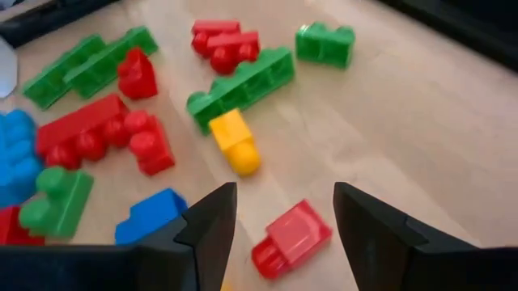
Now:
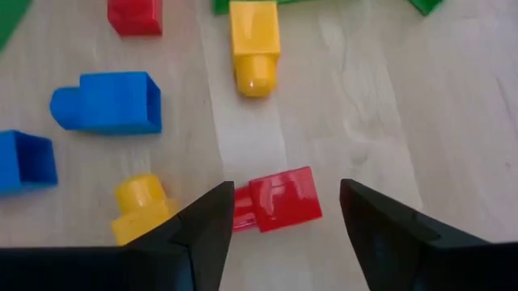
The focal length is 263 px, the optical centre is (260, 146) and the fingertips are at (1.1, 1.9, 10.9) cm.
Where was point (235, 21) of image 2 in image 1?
[216, 131]
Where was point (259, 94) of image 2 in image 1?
[251, 169]
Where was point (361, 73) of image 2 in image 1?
[321, 126]
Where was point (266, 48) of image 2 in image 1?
[241, 137]
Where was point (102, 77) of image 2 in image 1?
[143, 203]
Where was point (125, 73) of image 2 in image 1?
[157, 194]
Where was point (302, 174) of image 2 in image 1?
[303, 205]
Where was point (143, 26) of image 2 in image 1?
[161, 162]
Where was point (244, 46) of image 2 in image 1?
[227, 143]
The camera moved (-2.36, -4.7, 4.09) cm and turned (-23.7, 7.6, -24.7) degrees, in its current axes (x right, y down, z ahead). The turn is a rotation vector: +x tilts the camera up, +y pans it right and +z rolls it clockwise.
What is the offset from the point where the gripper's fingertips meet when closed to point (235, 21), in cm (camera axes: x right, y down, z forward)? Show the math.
Same point in image 1: (216, 131)
Lens distortion: small
With the camera's turn undone = (216, 131) rotated by (23.7, -7.6, 24.7) degrees = (209, -16)
Disparity in y = -16 - 21 = -37 px
Pixels from centre = -16 - 146 = -162 px
Depth = (focal length × move down - pixels from centre × move ahead) / disparity = (263 × (-4.7) - (-162) × 4.09) / (-37) = (-1236.1 - (-662.58)) / (-37) = -573.52 / (-37) = 15.5 cm
Right of the camera = (x - centre x) × depth / focal length = (235 - 260) × 15.5 / 263 = -1.5 cm
Down from the camera = (y - centre y) × depth / focal length = (21 - 146) × 15.5 / 263 = -7.4 cm
Offset = (right, down, depth) - fingertips = (-1.5, -7.4, 15.5) - (1.1, 1.9, 10.9) = (-2.6, -9.3, 4.6) cm
Would closing now pinch that exact spot? no
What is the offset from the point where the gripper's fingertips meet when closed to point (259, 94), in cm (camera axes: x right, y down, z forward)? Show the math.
Same point in image 1: (251, 169)
Lens distortion: small
With the camera's turn undone = (251, 169) rotated by (23.7, -7.6, 24.7) degrees = (230, 45)
Disparity in y = 45 - 94 = -49 px
Pixels from centre = 45 - 146 = -101 px
Depth = (focal length × move down - pixels from centre × move ahead) / disparity = (263 × (-4.7) - (-101) × 4.09) / (-49) = (-1236.1 - (-413.09)) / (-49) = -823.01 / (-49) = 16.8 cm
Right of the camera = (x - centre x) × depth / focal length = (259 - 260) × 16.8 / 263 = -0.1 cm
Down from the camera = (y - centre y) × depth / focal length = (94 - 146) × 16.8 / 263 = -3.3 cm
Offset = (right, down, depth) - fingertips = (-0.1, -3.3, 16.8) - (1.1, 1.9, 10.9) = (-1.2, -5.2, 5.9) cm
Would closing now pinch that exact spot? no
